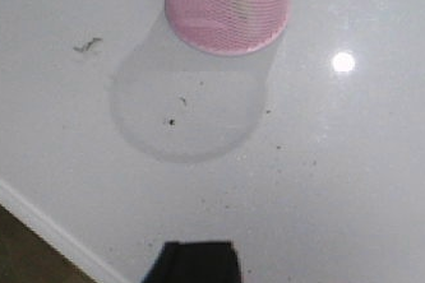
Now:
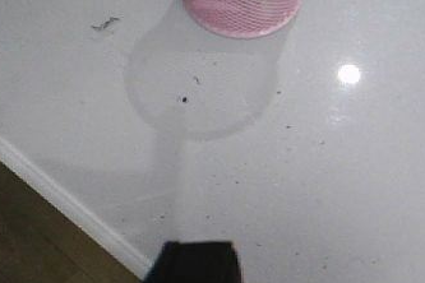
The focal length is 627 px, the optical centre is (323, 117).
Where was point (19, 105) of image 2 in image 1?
[1, 132]
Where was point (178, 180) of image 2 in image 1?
[166, 206]
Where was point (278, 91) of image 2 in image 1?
[268, 109]
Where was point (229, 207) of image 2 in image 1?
[219, 233]
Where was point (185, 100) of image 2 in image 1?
[172, 122]
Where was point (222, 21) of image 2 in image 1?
[209, 38]
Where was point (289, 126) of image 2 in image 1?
[279, 147]
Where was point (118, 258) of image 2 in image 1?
out of view
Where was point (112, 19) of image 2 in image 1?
[95, 40]
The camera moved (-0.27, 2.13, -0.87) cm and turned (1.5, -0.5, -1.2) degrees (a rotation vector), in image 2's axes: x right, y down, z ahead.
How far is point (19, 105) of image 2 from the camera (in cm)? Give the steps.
Same point in image 1: (1, 132)
Lens distortion: small
With the camera's turn undone = (1, 132) rotated by (-1.5, 0.5, 1.2) degrees = (7, 142)
Disparity in y = 142 - 105 = 37 px
Pixels from centre = 142 - 117 = 25 px
Depth = (focal length × move down - pixels from centre × move ahead) / disparity = (627 × 2.13 - 25 × (-0.87)) / 37 = (1335.51 - (-21.75)) / 37 = 1357.26 / 37 = 36.7 cm
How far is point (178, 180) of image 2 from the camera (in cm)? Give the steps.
Same point in image 1: (166, 206)
Lens distortion: small
With the camera's turn undone = (166, 206) rotated by (-1.5, 0.5, 1.2) degrees = (169, 219)
Disparity in y = 219 - 180 = 39 px
Pixels from centre = 219 - 117 = 102 px
Depth = (focal length × move down - pixels from centre × move ahead) / disparity = (627 × 2.13 - 102 × (-0.87)) / 39 = (1335.51 - (-88.74)) / 39 = 1424.25 / 39 = 36.5 cm
